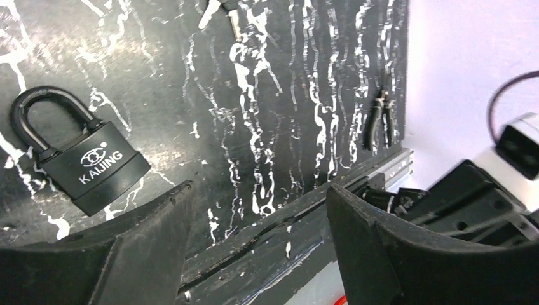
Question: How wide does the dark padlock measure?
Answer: 5.0 cm

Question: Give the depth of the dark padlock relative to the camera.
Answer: 19.1 cm

